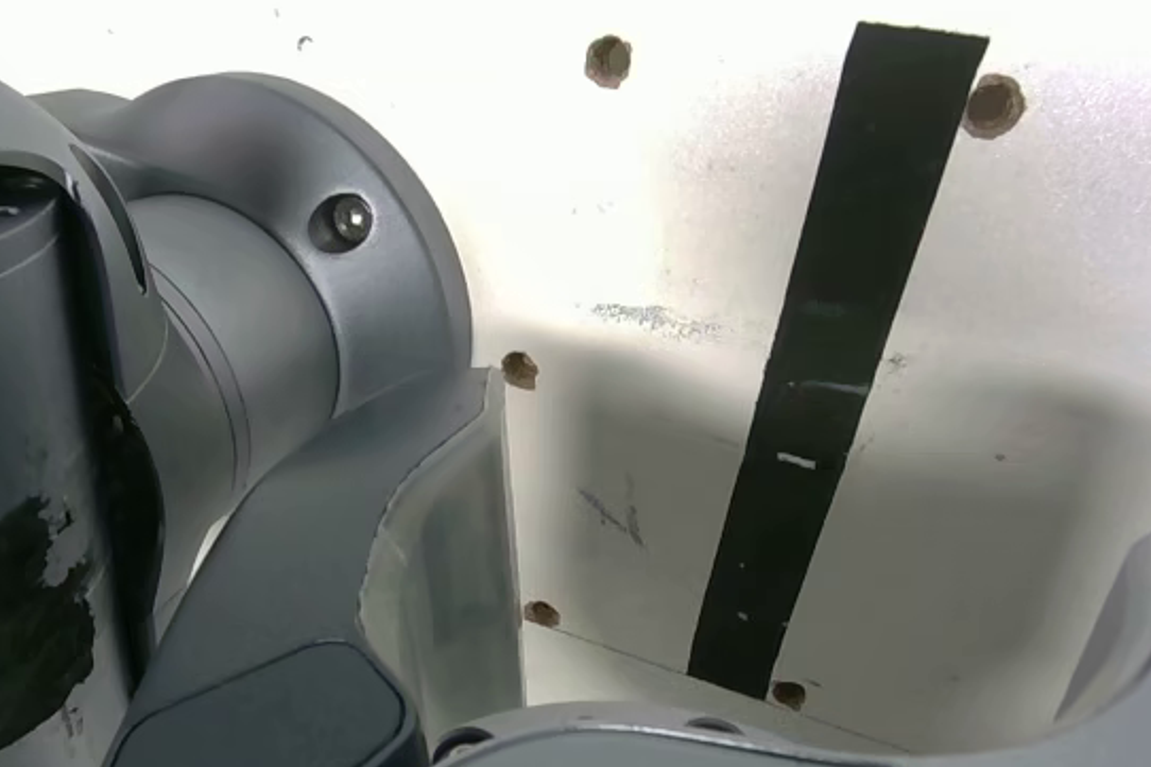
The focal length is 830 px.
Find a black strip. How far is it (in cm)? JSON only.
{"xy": [905, 75], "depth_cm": 13.4}
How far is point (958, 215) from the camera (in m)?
0.140
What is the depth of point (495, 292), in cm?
18.1
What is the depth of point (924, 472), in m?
0.163
